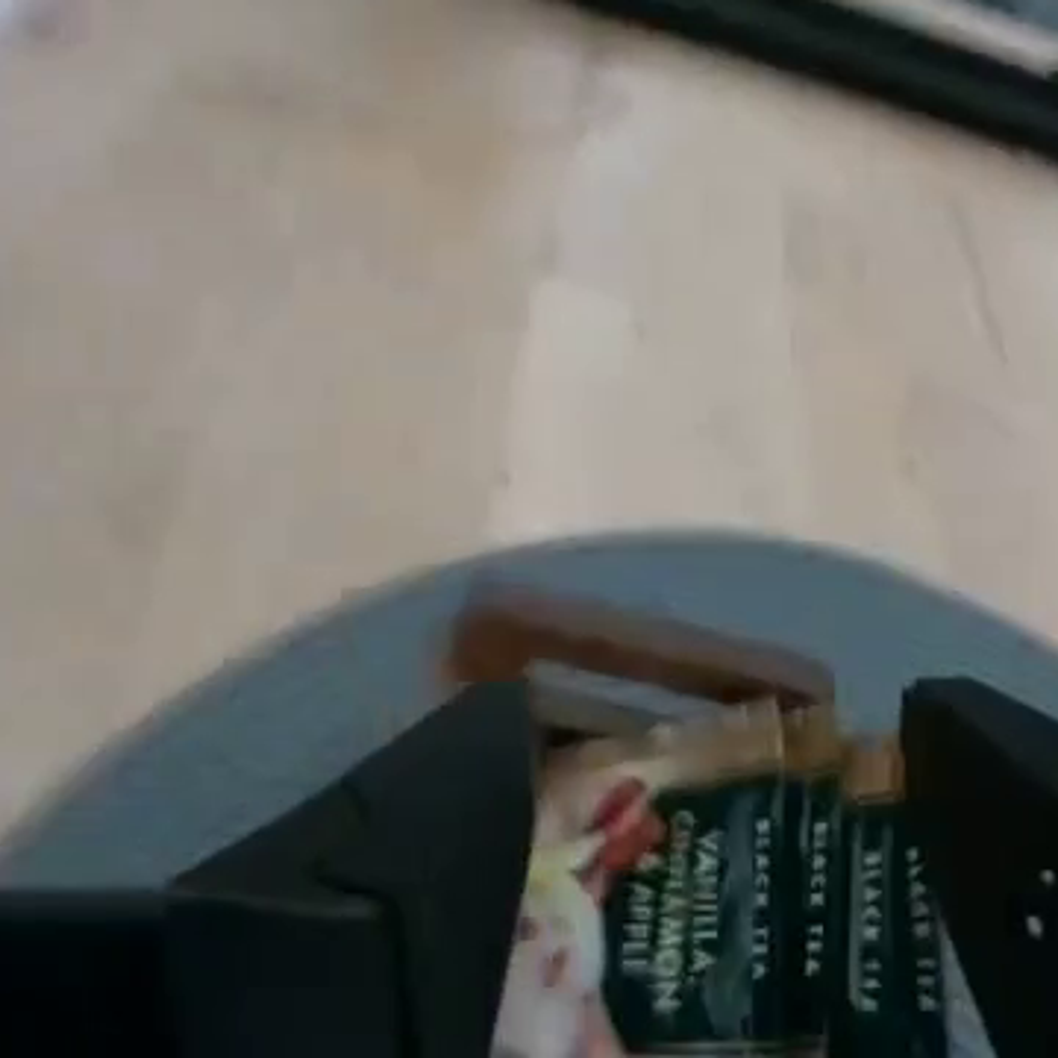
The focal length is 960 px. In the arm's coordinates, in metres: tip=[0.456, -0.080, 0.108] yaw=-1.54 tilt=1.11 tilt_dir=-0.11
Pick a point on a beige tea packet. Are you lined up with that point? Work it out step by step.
Beige tea packet: pixel (695, 880)
Spot straight below the gripper: (585, 898)
Offset right in the picture ≈ 0.015 m
Offset up in the picture ≈ 0.002 m
Picture right, in the arm's axes = (cos(yaw), sin(yaw)) = (cos(-1.54), sin(-1.54)) = (0.031, -1.000)
Picture up, in the arm's axes = (-sin(yaw), cos(yaw)) = (1.000, 0.031)
Move = offset right × picture right + offset up × picture up = 0.015 × (0.031, -1.000) + 0.002 × (1.000, 0.031) = (0.002, -0.015) m
Goal = tip + move = (0.456, -0.080) + (0.002, -0.015) = (0.458, -0.095) m
Distance to move = √(0.002² + (-0.015)²) = 0.015 m
Lined up (within 0.02 m)? 0.015 < 0.02, so yes
